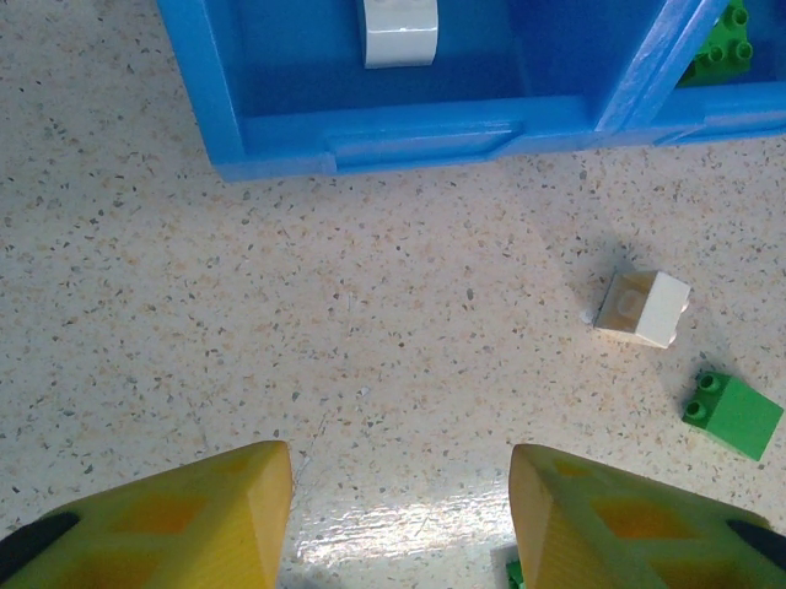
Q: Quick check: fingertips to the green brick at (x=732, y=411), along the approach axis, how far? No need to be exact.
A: 12cm
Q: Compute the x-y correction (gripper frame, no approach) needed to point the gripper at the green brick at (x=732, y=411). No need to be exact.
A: 17cm to the right and 9cm down
